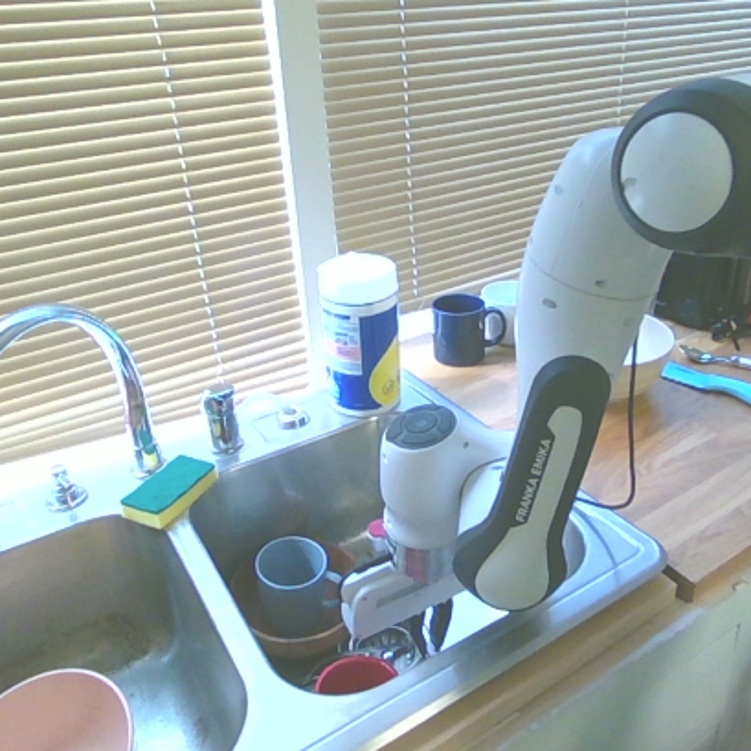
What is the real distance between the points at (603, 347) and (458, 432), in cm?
19.7
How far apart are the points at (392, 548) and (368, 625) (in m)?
0.09
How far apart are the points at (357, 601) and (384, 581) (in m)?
0.03
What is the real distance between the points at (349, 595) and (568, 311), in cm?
41.1
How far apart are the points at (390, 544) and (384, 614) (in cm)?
8.6
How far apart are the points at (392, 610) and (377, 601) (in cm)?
2.6
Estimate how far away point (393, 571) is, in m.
0.77
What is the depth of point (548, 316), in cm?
52.8
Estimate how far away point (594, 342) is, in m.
0.53
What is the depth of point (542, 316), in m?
0.53
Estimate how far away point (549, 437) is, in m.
0.54
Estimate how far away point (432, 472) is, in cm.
68.0
